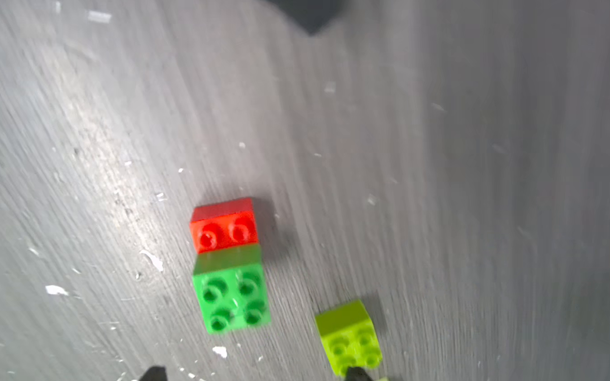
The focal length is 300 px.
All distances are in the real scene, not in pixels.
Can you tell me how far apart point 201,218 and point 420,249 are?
0.434 feet

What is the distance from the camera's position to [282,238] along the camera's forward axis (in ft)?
0.570

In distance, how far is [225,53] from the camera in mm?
139

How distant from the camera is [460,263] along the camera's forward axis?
0.664ft

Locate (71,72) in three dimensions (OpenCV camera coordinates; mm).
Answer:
(-107, -50, 127)

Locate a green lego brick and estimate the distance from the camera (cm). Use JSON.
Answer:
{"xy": [233, 296], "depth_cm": 13.5}

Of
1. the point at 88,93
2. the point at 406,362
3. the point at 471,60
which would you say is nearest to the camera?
the point at 88,93

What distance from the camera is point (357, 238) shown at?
0.183 metres

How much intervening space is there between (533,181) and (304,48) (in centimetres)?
15.0

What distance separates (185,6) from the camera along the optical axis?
0.426 ft

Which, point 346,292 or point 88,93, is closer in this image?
point 88,93

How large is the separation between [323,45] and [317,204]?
0.074 m

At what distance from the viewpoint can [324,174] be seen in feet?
0.546

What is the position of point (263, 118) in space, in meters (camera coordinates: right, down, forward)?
(-0.022, -0.033, 0.151)

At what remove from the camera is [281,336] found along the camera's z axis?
7.70 inches

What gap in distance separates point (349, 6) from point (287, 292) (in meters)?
0.146

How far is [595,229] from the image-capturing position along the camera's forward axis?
0.212 metres

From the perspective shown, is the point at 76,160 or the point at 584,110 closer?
the point at 76,160
